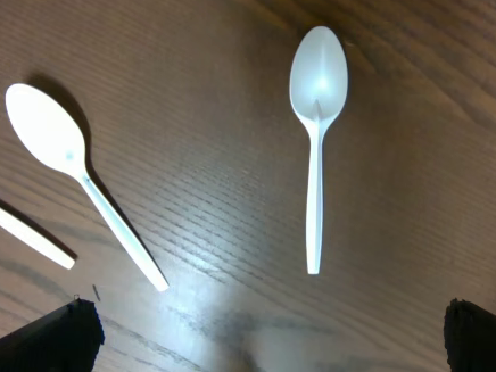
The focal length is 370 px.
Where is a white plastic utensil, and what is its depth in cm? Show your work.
Location: (319, 72)
Opposite edges: (319, 26), (319, 271)
Size in the image = 271 − 26 = 245 px
Real size ≈ 16.8 cm
Depth = focal length × real size ÷ size in the image = 370 × 16.8 ÷ 245 = 25.4 cm
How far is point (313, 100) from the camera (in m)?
0.243
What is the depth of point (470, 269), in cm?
27.5
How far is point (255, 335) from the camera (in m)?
0.284
